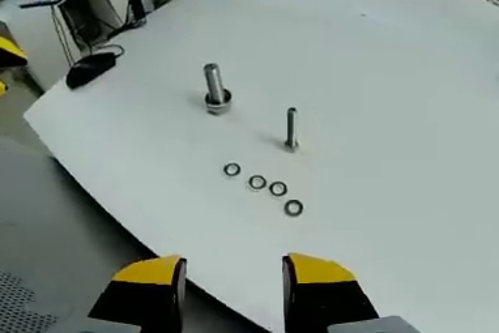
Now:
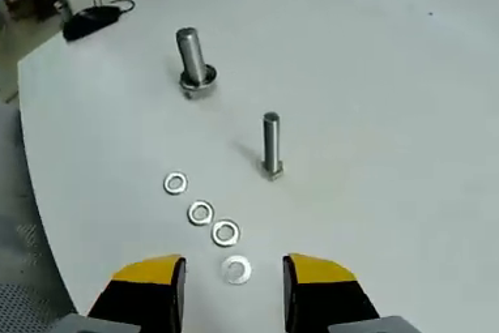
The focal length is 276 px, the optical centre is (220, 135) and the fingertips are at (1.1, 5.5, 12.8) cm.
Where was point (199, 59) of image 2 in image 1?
[219, 85]
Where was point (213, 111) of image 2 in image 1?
[236, 120]
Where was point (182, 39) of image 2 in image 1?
[208, 73]
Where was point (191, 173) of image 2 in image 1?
[240, 160]
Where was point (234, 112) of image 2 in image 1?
[251, 118]
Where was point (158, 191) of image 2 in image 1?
[221, 176]
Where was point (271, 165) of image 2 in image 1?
[291, 144]
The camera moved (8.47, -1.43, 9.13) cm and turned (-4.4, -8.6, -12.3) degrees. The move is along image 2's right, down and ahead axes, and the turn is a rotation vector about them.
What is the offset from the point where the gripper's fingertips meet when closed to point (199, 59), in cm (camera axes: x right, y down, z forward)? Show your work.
Same point in image 1: (219, 85)
Lens distortion: small
Without the rotation = (219, 85) rotated by (4.4, 8.6, 12.3) degrees = (274, 68)
Parallax in x = 274 - 199 = 75 px
Pixels from centre = 274 - 220 = 54 px
Depth = (focal length × move right - pixels from centre × move ahead) / parallax = (276 × 8.47 - 54 × 9.13) / 75 = (2337.72 - 493.02) / 75 = 1844.7 / 75 = 24.6 cm
Right of the camera ≈ -2.0 cm
Down from the camera ≈ -7.0 cm
From the fingertips = (right, down, depth) - fingertips = (-2.0, -7.0, 24.6) - (1.1, 5.5, 12.8) = (-3.1, -12.5, 11.8) cm
Between the fingers? no
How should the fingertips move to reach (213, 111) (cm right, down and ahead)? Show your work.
Same point in image 1: (236, 120)
Lens distortion: small
Without the rotation = (236, 120) rotated by (4.4, 8.6, 12.3) degrees = (283, 107)
Parallax in x = 283 - 213 = 70 px
Pixels from centre = 283 - 220 = 63 px
Depth = (focal length × move right - pixels from centre × move ahead) / parallax = (276 × 8.47 - 63 × 9.13) / 70 = (2337.72 - 575.19) / 70 = 1762.53 / 70 = 25.2 cm
Right of the camera = (x - centre x) × depth / focal length = (213 - 220) × 25.2 / 276 = -0.6 cm
Down from the camera = (y - centre y) × depth / focal length = (111 - 135) × 25.2 / 276 = -2.2 cm
From the fingertips = (right, down, depth) - fingertips = (-0.6, -2.2, 25.2) - (1.1, 5.5, 12.8) = (-1.7, -7.7, 12.4) cm
Between the fingers? no
